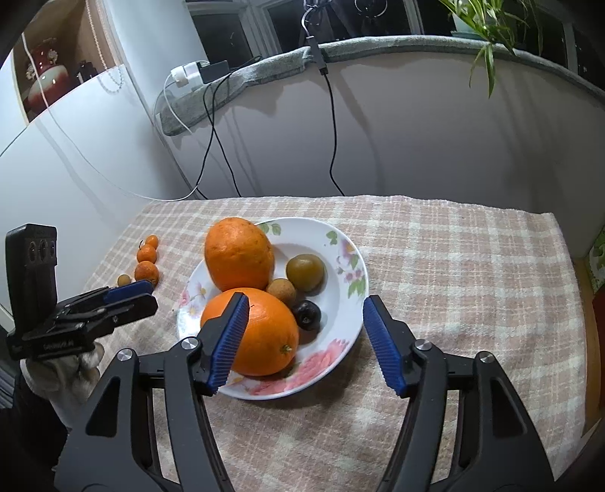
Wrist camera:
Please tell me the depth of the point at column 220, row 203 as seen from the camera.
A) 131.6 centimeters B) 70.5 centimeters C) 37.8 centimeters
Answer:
C
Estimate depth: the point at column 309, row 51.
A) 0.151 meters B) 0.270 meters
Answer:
B
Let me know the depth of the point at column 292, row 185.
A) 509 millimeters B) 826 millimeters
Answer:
A
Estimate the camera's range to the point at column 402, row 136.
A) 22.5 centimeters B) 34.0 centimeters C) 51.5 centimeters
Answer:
B
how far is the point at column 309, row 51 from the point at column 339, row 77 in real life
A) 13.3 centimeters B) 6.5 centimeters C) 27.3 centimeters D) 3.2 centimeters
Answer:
B
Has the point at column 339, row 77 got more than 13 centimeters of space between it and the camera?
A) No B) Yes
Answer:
B
